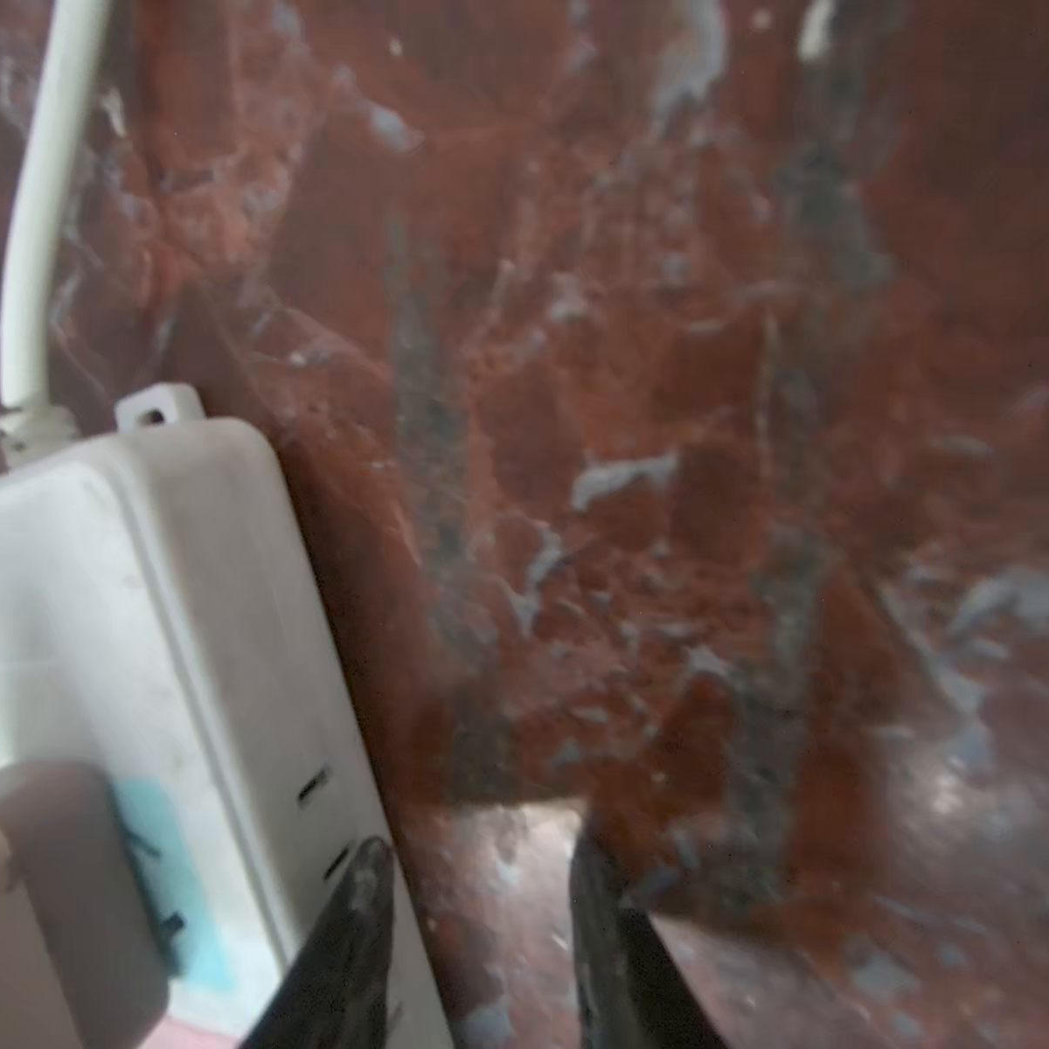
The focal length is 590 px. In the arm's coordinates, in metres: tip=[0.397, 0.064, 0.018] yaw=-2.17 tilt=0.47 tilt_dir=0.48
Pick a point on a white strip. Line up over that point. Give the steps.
White strip: at (65, 617)
Spot straight below the gripper: (487, 828)
Error right in the picture ~ -0.051 m
Error up in the picture ~ 0.040 m
Picture right, in the arm's axes = (cos(yaw), sin(yaw)) = (cos(-2.17), sin(-2.17)) = (-0.564, -0.826)
Picture up, in the arm's axes = (-sin(yaw), cos(yaw)) = (0.826, -0.564)
Move = error right * picture right + error up * picture up = -0.051 * (-0.564, -0.826) + 0.040 * (0.826, -0.564) = (0.062, 0.020) m
New position = tip + move = (0.397, 0.064) + (0.062, 0.020) = (0.459, 0.084) m
Distance to move = sqrt(0.062**2 + 0.020**2) = 0.065 m
Lined up to begin with (within 0.02 m)? 0.065 >= 0.02, so no
